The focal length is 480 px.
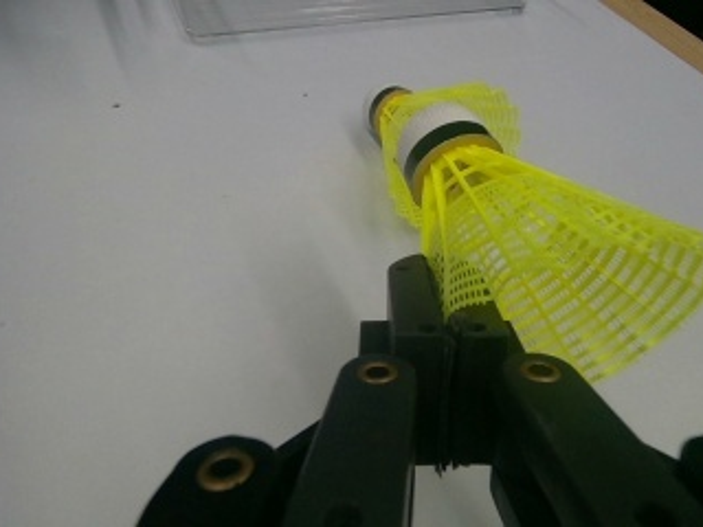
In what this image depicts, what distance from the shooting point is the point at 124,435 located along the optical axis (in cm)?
15.2

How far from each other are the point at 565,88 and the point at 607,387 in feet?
0.68

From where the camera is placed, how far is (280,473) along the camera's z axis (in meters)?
0.06

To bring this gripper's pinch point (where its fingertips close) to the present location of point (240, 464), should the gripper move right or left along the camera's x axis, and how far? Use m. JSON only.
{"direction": "left", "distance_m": 0.031}

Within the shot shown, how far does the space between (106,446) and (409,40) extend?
284 millimetres

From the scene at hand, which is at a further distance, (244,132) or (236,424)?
(244,132)

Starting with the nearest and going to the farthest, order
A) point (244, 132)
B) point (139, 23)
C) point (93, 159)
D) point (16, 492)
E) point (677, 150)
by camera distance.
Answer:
1. point (16, 492)
2. point (93, 159)
3. point (244, 132)
4. point (677, 150)
5. point (139, 23)

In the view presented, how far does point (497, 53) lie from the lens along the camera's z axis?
31.4 cm

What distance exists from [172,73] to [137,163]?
0.07 m

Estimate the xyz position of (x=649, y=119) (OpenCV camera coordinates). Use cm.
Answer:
(18.7, -9.1, 28.5)

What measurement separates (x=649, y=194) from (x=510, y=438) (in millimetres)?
229

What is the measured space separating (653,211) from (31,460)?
0.910 feet

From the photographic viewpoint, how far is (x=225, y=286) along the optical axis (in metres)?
0.19

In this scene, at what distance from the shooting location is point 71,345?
169 mm

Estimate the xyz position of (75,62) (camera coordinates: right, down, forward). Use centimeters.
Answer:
(-14.6, -10.7, 26.5)

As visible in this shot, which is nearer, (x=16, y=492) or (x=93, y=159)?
(x=16, y=492)

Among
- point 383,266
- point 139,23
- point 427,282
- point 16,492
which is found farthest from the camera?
point 139,23

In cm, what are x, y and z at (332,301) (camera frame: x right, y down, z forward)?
(-0.7, 1.5, 18.7)

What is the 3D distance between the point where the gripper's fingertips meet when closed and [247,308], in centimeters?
9.1

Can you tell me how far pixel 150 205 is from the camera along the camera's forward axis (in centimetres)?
20.9

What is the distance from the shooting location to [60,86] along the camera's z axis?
251 mm

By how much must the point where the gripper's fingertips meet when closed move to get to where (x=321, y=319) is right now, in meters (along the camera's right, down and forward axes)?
(-0.028, 0.015, 0.071)

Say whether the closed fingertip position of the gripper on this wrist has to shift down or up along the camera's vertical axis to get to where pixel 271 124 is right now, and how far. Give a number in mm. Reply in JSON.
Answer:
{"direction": "up", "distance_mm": 78}

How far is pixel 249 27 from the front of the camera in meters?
0.30

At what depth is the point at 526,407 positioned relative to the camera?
0.201 ft

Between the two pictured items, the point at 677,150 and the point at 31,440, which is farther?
the point at 677,150

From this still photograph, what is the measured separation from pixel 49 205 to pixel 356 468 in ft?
0.66
